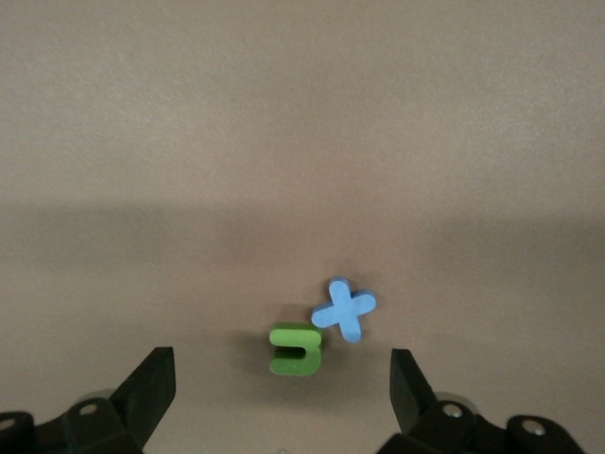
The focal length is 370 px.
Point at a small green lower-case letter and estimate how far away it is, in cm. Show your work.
Pixel: (297, 357)
Opposite edges: (295, 323), (295, 375)
Size in pixels = 375 − 323 = 52 px
True size ≈ 2.4 cm
Distance from the camera = focal length × true size / size in pixels = 370 × 2.4 / 52 = 17.1 cm
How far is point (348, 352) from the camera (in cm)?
17.4
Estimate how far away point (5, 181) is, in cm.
17.4
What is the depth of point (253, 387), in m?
0.18
